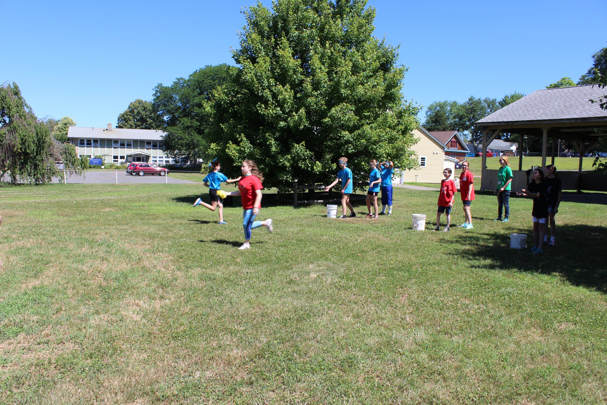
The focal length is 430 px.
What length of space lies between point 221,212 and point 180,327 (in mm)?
6743

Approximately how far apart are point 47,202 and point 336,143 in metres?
11.1

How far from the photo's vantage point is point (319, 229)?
10.6 m

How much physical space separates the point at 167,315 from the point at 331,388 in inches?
89.7

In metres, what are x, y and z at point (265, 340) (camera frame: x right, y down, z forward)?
(-0.38, 1.38, 4.37)

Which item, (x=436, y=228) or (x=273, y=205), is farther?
(x=273, y=205)

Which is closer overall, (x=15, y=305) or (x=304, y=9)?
(x=15, y=305)

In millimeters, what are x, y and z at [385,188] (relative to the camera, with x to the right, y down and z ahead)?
(2459, -425, 12977)

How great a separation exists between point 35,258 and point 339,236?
5.79 meters

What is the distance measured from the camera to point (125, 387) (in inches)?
138

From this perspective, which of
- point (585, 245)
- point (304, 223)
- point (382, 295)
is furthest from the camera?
point (304, 223)

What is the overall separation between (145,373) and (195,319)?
116 cm

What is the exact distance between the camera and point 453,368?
3855mm

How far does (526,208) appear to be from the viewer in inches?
602

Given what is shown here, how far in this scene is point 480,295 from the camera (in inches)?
225

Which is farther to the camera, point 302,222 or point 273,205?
point 273,205

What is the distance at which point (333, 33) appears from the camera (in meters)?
16.5

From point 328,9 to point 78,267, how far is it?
47.3 ft

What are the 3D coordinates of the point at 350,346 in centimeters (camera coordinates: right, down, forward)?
(46, 140, 425)

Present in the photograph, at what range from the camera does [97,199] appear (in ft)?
58.4

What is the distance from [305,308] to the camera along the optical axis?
520 centimetres

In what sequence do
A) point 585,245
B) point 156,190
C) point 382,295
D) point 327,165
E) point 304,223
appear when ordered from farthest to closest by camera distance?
point 156,190, point 327,165, point 304,223, point 585,245, point 382,295

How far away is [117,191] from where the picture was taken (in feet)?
76.1
